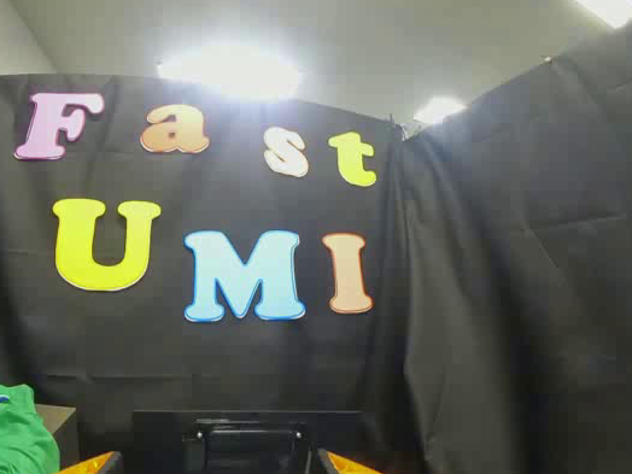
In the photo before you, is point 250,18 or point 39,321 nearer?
point 39,321

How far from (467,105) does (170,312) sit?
1364 millimetres

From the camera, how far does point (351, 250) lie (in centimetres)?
133.5

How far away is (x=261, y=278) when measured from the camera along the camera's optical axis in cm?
117.2

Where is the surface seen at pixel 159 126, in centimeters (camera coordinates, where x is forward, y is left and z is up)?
(126.4, 51.6, 46.6)

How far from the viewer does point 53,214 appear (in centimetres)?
99.5

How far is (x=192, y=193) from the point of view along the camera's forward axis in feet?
3.965

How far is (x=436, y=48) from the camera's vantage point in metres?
2.694

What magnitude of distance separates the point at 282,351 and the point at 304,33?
8.556 ft

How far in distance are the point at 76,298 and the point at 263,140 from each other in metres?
0.879

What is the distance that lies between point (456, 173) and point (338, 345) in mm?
817

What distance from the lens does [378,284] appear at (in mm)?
1341

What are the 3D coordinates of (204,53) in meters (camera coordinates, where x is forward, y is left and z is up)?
(2.749, 0.768, 1.711)

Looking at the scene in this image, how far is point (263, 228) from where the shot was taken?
1.243m

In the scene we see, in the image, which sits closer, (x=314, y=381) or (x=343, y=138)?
(x=314, y=381)

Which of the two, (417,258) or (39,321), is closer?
(39,321)

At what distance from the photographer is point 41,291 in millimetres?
901

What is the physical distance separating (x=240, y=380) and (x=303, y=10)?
2.684 metres

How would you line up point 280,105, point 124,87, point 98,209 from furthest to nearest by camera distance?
1. point 280,105
2. point 124,87
3. point 98,209

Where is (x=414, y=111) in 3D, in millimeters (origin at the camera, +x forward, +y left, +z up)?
(3542, -976, 1384)

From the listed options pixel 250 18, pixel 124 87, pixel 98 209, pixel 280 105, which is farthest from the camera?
pixel 250 18

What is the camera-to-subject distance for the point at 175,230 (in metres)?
1.145

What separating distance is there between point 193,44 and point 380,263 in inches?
97.55
